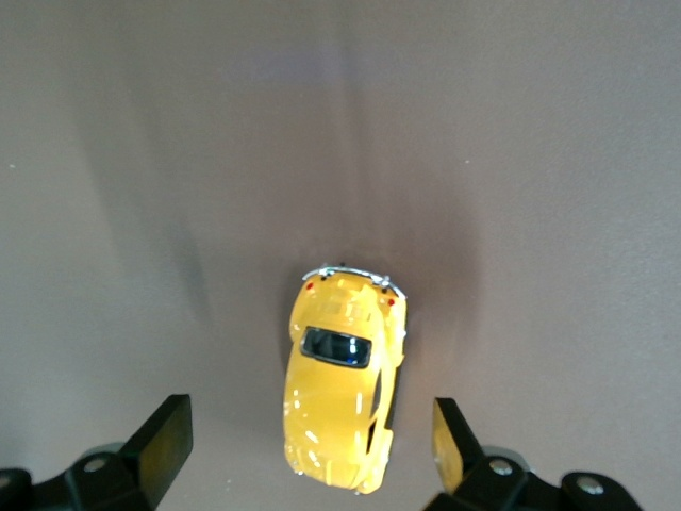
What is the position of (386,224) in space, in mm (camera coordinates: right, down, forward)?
(17, -13, 160)

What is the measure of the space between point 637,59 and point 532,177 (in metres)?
0.043

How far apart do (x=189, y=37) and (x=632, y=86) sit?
154 mm

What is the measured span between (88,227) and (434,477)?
209mm

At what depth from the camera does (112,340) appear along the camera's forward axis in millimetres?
228

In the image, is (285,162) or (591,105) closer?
(591,105)

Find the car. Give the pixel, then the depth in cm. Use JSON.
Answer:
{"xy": [341, 381], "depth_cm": 15.0}

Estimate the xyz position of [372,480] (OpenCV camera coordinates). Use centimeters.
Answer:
(1.3, 9.7, 17.8)

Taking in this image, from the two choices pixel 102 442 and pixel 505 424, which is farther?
pixel 102 442

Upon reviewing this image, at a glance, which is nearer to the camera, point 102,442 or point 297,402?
point 297,402

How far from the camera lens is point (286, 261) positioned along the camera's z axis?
7.03 inches

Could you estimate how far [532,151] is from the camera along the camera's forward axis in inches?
5.40

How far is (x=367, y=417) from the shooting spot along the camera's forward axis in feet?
0.502

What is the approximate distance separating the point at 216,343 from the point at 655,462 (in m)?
0.196

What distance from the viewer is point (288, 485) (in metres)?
0.227

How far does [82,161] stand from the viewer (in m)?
0.192

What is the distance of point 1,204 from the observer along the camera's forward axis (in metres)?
0.217

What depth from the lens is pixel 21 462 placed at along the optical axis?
0.300m
